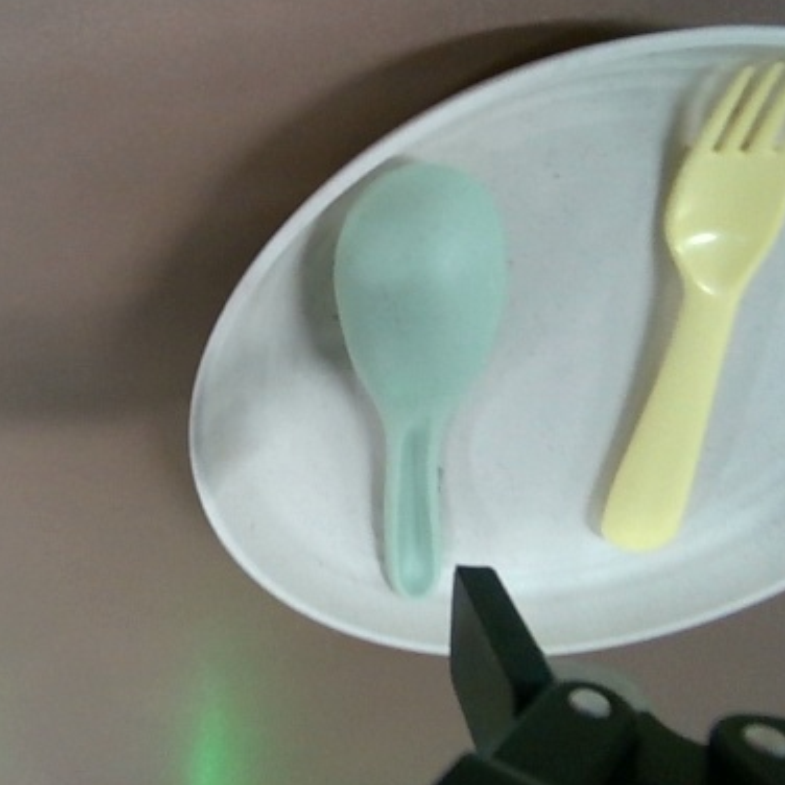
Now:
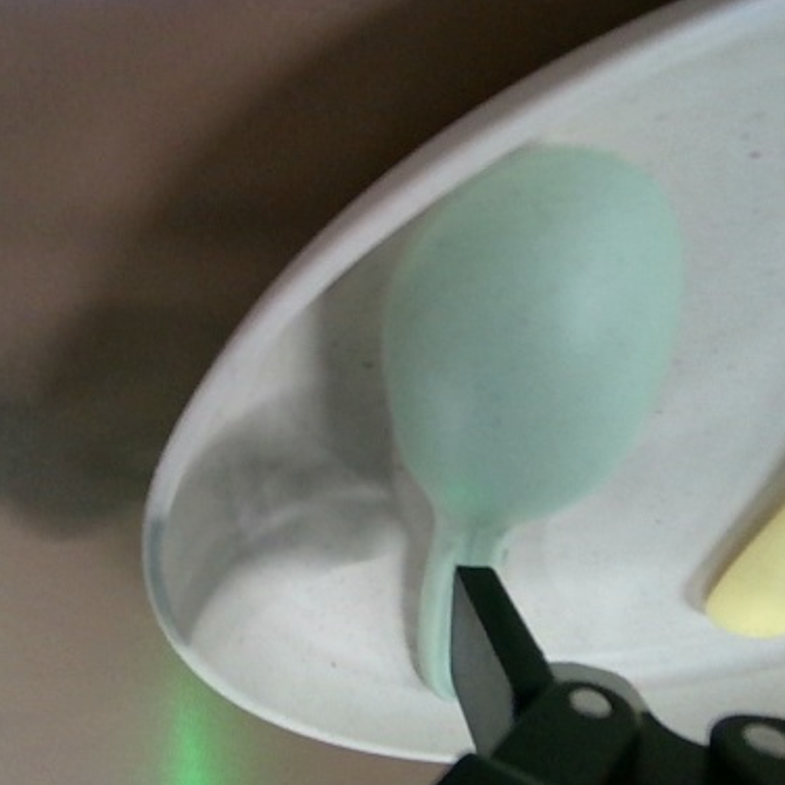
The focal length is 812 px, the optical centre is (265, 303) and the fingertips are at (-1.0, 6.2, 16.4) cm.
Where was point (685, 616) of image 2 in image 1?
[588, 539]
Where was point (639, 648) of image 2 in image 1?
[557, 565]
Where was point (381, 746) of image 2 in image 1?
[358, 628]
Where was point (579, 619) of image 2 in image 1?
[509, 540]
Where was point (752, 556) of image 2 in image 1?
[623, 476]
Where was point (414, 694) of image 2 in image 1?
[384, 593]
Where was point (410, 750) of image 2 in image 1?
[381, 635]
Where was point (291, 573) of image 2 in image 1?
[286, 466]
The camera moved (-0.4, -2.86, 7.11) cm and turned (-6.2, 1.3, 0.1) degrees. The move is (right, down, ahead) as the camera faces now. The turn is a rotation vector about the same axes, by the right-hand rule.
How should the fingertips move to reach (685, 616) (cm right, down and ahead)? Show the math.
Same point in image 1: (588, 539)
Lens distortion: small
Corrected for the turn = (588, 539) rotated by (6.2, -1.3, -0.1) degrees = (559, 444)
Parallax in y = 444 - 616 = -172 px
Pixels from centre = 444 - 303 = 141 px
Depth = (focal length × move down - pixels from centre × move ahead) / parallax = (812 × (-2.86) - 141 × 7.11) / (-172) = (-2322.32 - 1002.51) / (-172) = -3324.83 / (-172) = 19.3 cm
Right of the camera = (x - centre x) × depth / focal length = (685 - 265) × 19.3 / 812 = 10.0 cm
Down from the camera = (y - centre y) × depth / focal length = (616 - 303) × 19.3 / 812 = 7.4 cm
Offset = (right, down, depth) - fingertips = (10.0, 7.4, 19.3) - (-1.0, 6.2, 16.4) = (11.0, 1.2, 2.9) cm
If I closed now, would that point be between the fingertips? no
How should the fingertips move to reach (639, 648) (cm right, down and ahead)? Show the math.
Same point in image 1: (557, 565)
Lens distortion: small
Corrected for the turn = (557, 565) rotated by (6.2, -1.3, -0.1) degrees = (529, 469)
Parallax in y = 469 - 648 = -179 px
Pixels from centre = 469 - 303 = 166 px
Depth = (focal length × move down - pixels from centre × move ahead) / parallax = (812 × (-2.86) - 166 × 7.11) / (-179) = (-2322.32 - 1180.26) / (-179) = -3502.58 / (-179) = 19.6 cm
Right of the camera = (x - centre x) × depth / focal length = (639 - 265) × 19.6 / 812 = 9.0 cm
Down from the camera = (y - centre y) × depth / focal length = (648 - 303) × 19.6 / 812 = 8.3 cm
Offset = (right, down, depth) - fingertips = (9.0, 8.3, 19.6) - (-1.0, 6.2, 16.4) = (10.0, 2.1, 3.2) cm
If I closed now, would that point be between the fingertips? no
